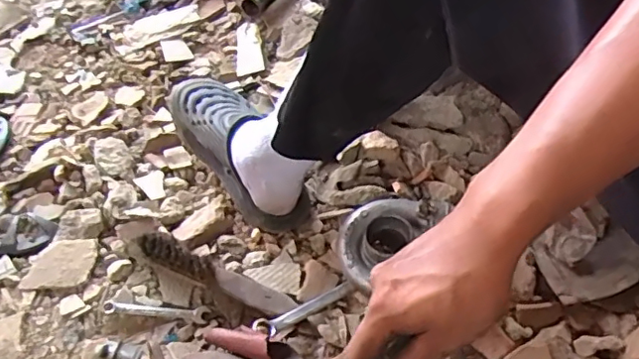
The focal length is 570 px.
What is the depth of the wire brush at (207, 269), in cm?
70.8
